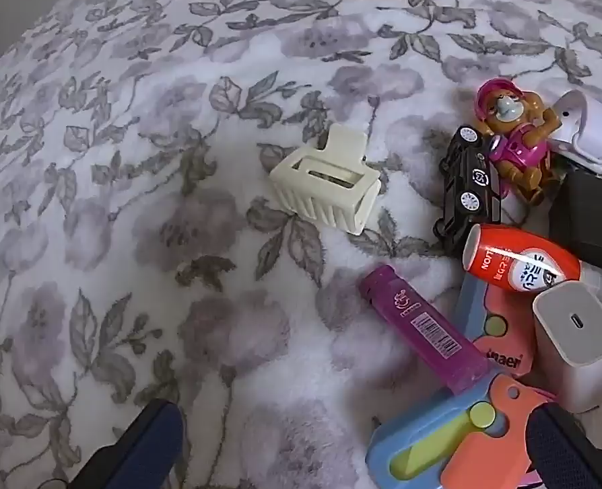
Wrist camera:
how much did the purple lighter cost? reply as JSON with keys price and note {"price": null, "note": "can't tell the price from the photo"}
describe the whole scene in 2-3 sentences Small items are spread on a soft white fabric with a grey and mauve floral print. Most are bunched on the right: a black toy car, a bear-like figure in pink, a red and white tube, a white charger block, a purple lighter and blue and orange plastic pieces, while a cream hair clip sits apart near the middle. Dark gripper tips poke in at the bottom left and right.
Tell me the distance between the camera and the blanket at <107, 226>. 0.264 m.
depth from camera for the surface at <112, 390> 0.209 m.
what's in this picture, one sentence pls A cream claw clip sits on a floral fabric, with a cluster of small toys, a purple lighter, a white charger and other odds and ends to its right.
